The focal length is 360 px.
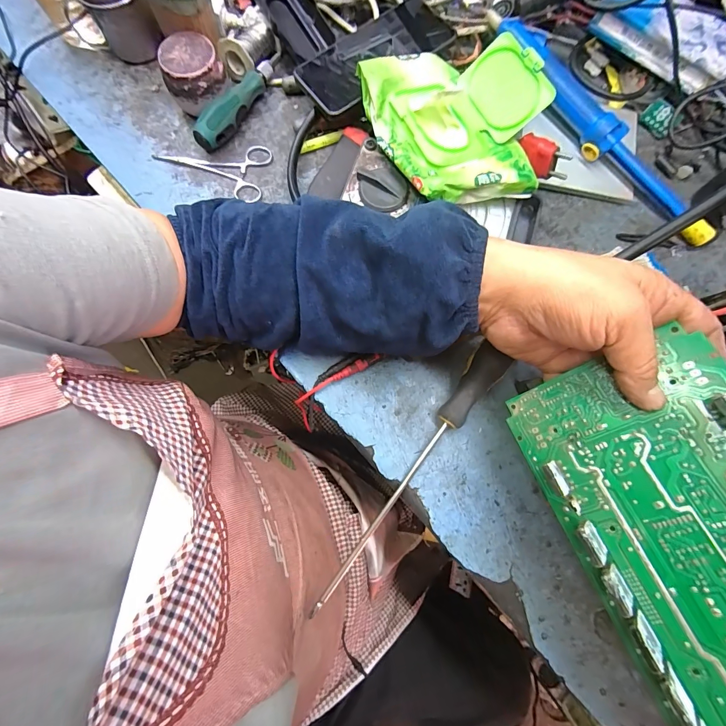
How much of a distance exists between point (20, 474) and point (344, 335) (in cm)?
19.7

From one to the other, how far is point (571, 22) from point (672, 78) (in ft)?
0.47

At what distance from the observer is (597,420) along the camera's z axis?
0.24m

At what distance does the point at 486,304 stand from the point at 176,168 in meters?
0.37

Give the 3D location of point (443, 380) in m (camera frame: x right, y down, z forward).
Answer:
(0.077, 0.017, 0.344)

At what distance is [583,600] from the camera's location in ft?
0.98

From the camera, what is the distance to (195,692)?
0.630ft

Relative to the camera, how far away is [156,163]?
392mm

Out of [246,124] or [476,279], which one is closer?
[476,279]

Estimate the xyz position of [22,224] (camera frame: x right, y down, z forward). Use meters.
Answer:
(-0.170, -0.069, 0.180)

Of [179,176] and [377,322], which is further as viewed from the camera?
[179,176]

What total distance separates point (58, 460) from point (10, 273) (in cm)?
9.2

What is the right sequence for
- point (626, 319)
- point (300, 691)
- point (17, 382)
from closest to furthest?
point (17, 382) < point (626, 319) < point (300, 691)

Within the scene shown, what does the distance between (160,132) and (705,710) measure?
25.05 inches

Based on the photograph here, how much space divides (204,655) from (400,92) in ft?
1.52

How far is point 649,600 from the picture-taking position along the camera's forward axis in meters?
0.21

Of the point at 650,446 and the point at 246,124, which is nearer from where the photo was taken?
the point at 650,446

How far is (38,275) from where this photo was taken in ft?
0.59

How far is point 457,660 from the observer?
535 millimetres

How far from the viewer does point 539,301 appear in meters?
0.21

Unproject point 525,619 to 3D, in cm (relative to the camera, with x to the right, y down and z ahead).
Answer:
(13.4, 21.2, 29.8)

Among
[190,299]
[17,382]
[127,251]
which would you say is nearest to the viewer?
[17,382]

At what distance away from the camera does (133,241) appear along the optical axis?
224mm
